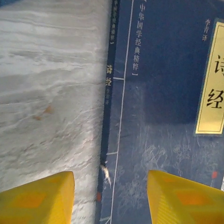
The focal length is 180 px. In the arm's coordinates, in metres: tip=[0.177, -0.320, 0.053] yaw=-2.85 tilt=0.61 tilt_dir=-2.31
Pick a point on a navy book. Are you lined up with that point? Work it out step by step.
Navy book: pixel (165, 117)
Where the gripper would land if it went straight down: (82, 157)
Offset right in the picture ≈ 0.064 m
Offset up in the picture ≈ 0.023 m
Picture right, in the arm's axes = (cos(yaw), sin(yaw)) = (cos(-2.85), sin(-2.85)) = (-0.958, -0.287)
Picture up, in the arm's axes = (-sin(yaw), cos(yaw)) = (0.287, -0.958)
Move = offset right * picture right + offset up * picture up = 0.064 * (-0.958, -0.287) + 0.023 * (0.287, -0.958) = (-0.055, -0.040) m
New position = tip + move = (0.177, -0.320) + (-0.055, -0.040) = (0.122, -0.360) m
Length of the move = sqrt((-0.055)^2 + (-0.040)^2) = 0.068 m
Lined up (within 0.02 m)? 0.068 >= 0.02, so no
